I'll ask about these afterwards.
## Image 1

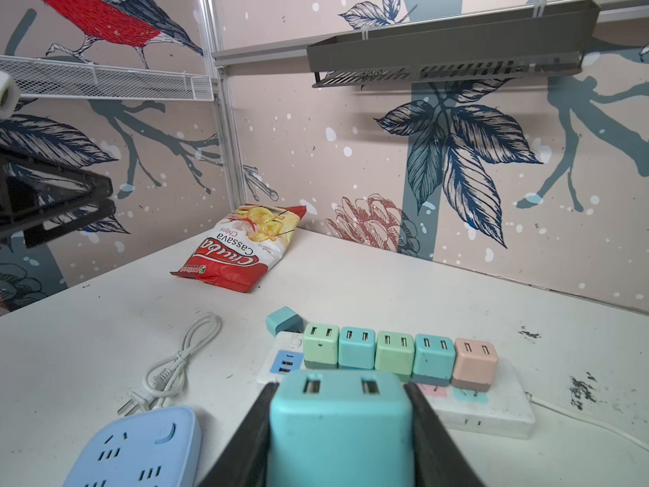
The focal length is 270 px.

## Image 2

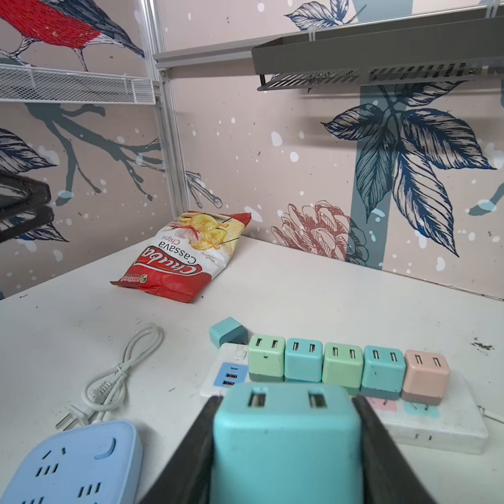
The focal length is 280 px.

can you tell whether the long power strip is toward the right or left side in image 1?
Right

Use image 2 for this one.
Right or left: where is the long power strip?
Right

